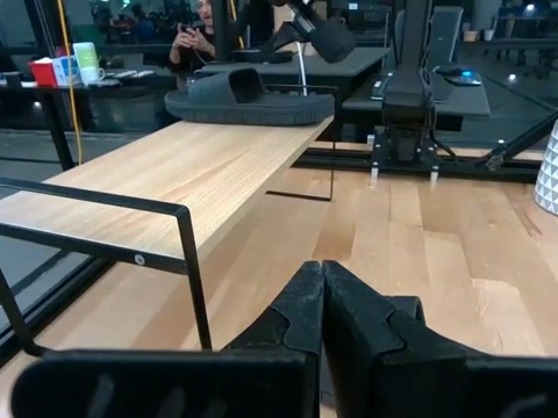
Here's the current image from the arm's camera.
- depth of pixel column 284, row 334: 6.3 cm
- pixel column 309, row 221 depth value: 56.6 cm
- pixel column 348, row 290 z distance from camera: 8.1 cm
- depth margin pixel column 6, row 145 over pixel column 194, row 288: 359.4 cm
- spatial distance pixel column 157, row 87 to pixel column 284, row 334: 225.0 cm
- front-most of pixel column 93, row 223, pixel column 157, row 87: Pixel column 93, row 223
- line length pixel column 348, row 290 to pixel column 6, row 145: 471.5 cm
